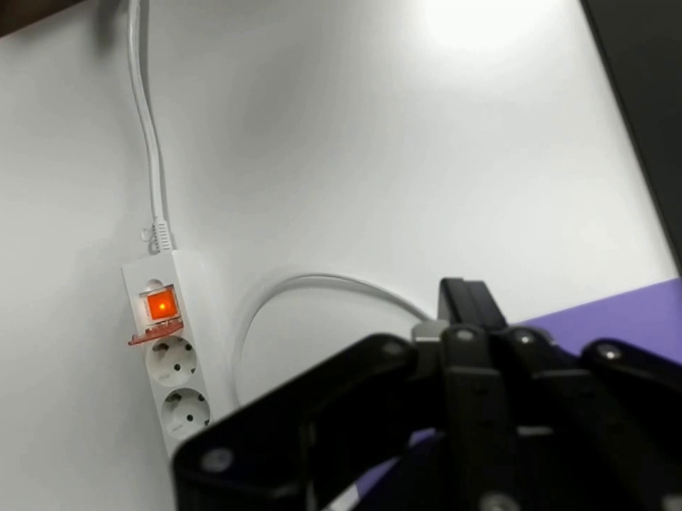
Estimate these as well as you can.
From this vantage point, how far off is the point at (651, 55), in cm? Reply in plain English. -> The camera is separated from the point at (651, 55) by 39.7 centimeters.
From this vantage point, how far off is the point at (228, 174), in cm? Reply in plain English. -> The camera is separated from the point at (228, 174) by 45.3 centimeters.
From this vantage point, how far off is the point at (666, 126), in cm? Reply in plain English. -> The camera is separated from the point at (666, 126) by 39.2 centimeters.
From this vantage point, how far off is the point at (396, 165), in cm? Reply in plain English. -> The camera is separated from the point at (396, 165) by 42.9 centimeters.
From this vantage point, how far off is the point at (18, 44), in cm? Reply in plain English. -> The camera is separated from the point at (18, 44) by 49.1 centimeters.
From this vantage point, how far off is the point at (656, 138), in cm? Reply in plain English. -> The camera is separated from the point at (656, 138) by 39.3 centimeters.
